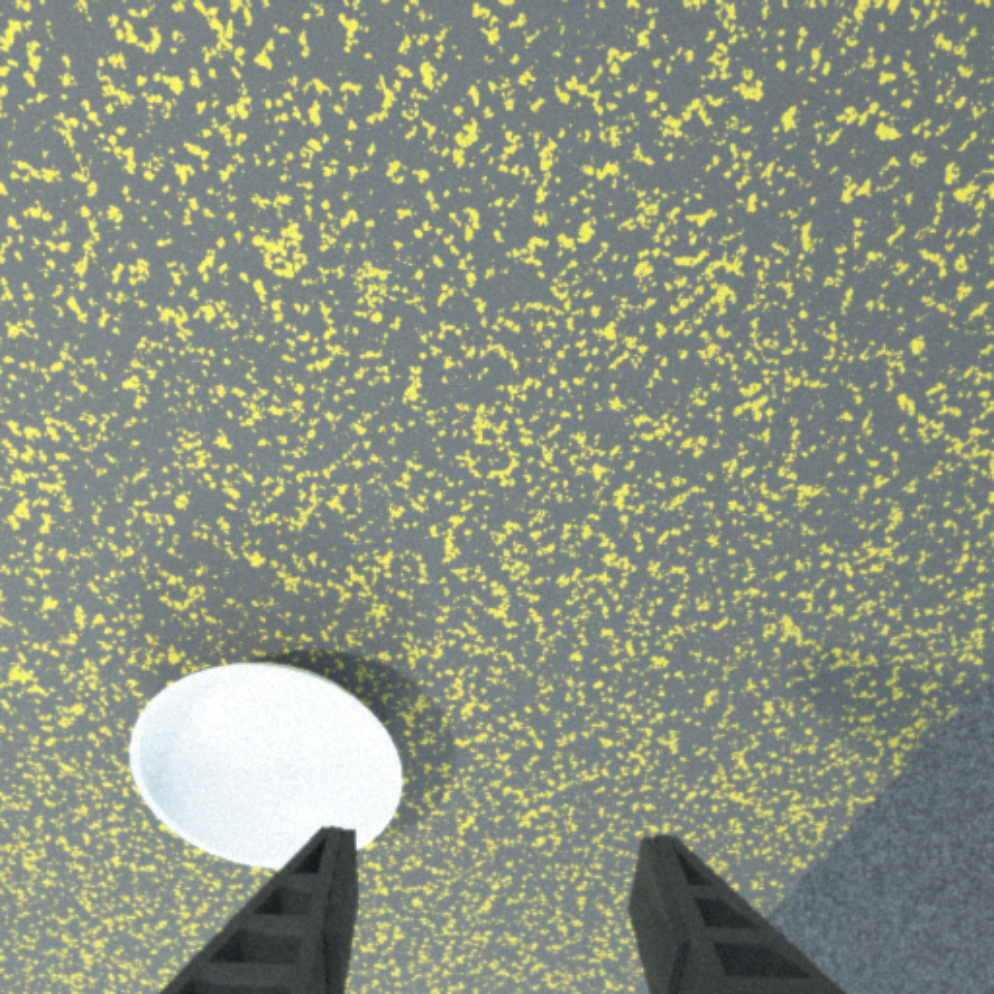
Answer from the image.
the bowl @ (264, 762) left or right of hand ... left
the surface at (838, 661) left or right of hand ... right
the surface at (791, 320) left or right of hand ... right
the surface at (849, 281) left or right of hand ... right
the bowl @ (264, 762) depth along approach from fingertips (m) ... 0.141
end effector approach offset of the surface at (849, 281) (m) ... 0.135
